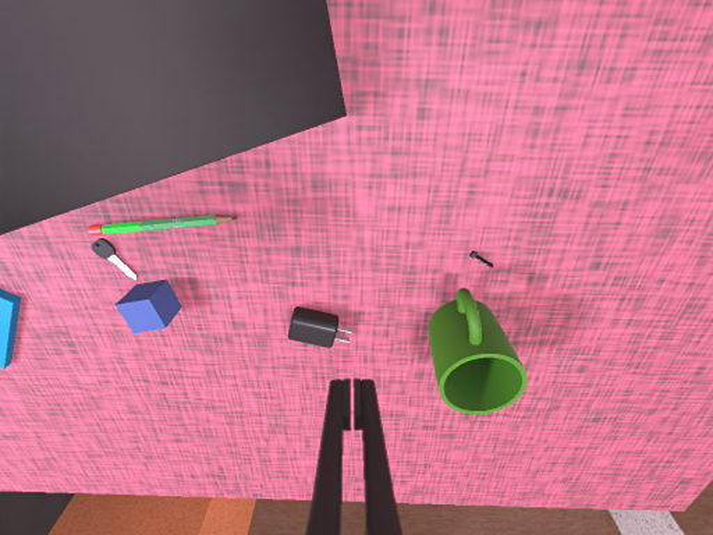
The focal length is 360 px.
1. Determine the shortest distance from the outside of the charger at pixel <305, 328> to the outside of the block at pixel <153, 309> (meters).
approximately 0.11 meters
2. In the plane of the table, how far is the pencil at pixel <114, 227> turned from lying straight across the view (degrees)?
approximately 6°
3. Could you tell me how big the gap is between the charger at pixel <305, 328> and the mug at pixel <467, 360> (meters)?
approximately 0.08 meters
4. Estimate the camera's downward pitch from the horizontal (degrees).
approximately 60°
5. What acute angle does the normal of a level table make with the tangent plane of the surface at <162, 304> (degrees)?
approximately 1°
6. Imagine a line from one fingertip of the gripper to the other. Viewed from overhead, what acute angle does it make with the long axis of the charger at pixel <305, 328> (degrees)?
approximately 15°
